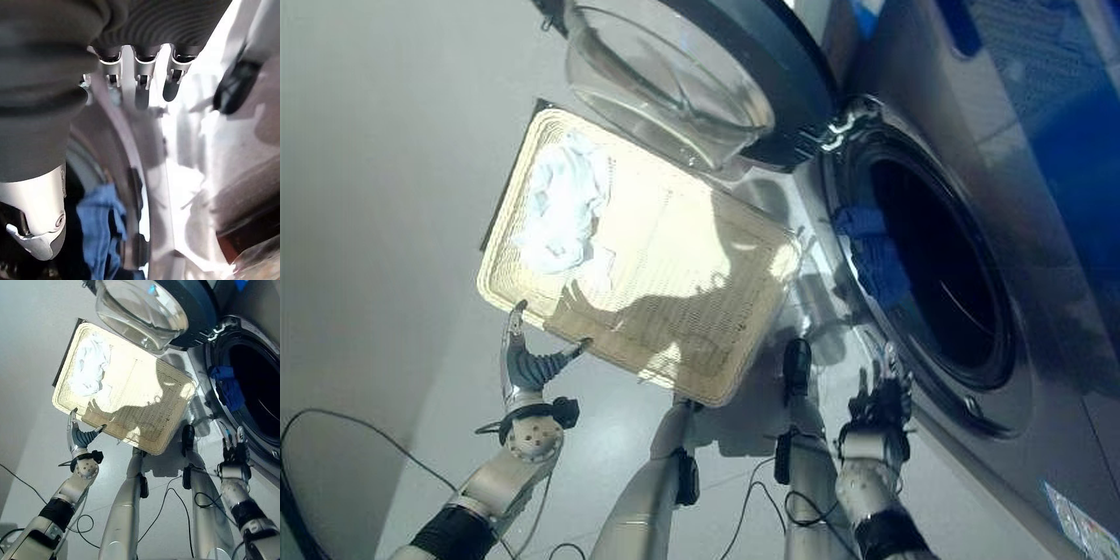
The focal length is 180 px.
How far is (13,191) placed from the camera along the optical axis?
69 millimetres

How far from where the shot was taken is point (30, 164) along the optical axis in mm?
65

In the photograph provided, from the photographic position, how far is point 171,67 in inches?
5.88

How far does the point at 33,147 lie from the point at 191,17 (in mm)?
76

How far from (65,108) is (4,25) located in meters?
0.025

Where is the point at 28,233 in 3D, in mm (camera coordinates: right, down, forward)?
(-54, 46, 83)

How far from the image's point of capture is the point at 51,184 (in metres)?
0.078

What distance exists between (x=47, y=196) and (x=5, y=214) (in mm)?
20

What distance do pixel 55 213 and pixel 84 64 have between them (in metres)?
0.072

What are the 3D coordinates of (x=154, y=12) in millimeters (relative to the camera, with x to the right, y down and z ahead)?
(5, -46, 70)

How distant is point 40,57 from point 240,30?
0.203 metres

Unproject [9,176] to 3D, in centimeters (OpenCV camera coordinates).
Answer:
(-5.0, 1.4, 6.5)

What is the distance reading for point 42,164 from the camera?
0.068 meters

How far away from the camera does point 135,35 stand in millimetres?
81

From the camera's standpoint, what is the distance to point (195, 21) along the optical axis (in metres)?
0.078

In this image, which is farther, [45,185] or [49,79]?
[45,185]

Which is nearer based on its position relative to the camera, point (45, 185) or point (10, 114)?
point (10, 114)

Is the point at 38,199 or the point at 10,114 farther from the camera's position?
the point at 38,199

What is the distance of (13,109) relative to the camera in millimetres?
49

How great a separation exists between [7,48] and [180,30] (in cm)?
6.8

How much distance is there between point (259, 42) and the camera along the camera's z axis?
19.3cm
